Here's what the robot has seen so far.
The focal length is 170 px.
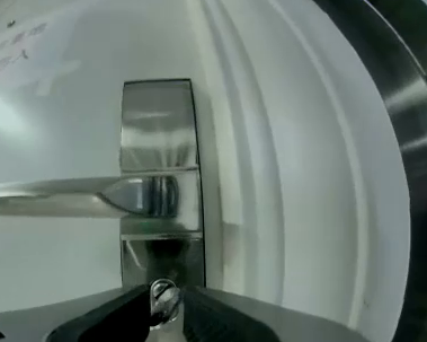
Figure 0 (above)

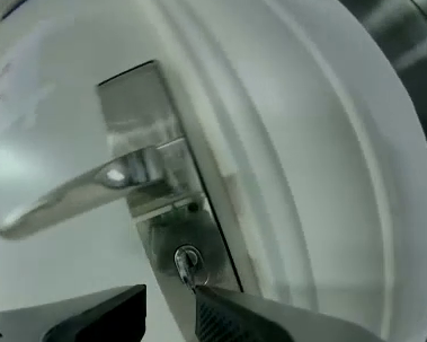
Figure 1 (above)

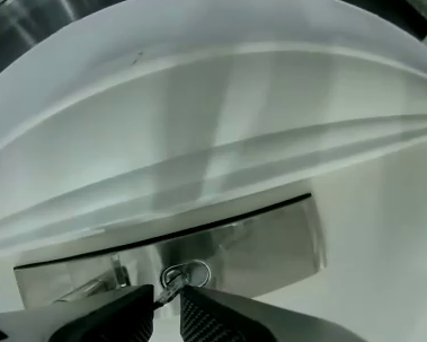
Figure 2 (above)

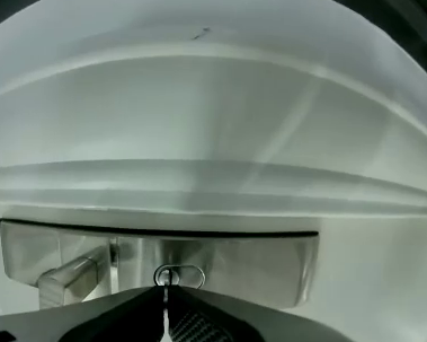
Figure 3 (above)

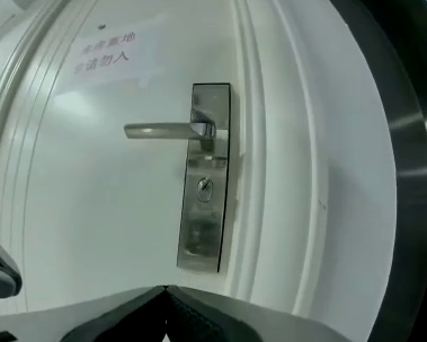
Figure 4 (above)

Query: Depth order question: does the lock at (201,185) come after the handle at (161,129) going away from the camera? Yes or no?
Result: yes
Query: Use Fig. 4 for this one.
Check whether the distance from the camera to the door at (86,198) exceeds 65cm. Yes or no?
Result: no
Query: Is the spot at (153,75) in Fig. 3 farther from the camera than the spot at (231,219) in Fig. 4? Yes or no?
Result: no
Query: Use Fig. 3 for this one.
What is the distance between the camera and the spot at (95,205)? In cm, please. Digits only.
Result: 9.1
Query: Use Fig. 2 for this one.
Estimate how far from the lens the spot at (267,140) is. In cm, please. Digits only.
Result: 12.5
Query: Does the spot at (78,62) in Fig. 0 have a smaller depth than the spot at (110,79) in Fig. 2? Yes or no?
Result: no
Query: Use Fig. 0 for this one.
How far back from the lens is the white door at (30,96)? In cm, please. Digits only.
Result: 13.0
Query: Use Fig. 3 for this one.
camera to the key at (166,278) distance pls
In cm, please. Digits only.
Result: 10.9
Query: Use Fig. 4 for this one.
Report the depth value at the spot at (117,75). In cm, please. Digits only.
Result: 33.6
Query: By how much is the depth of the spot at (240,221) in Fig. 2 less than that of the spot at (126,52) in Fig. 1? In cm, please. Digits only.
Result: 3.6
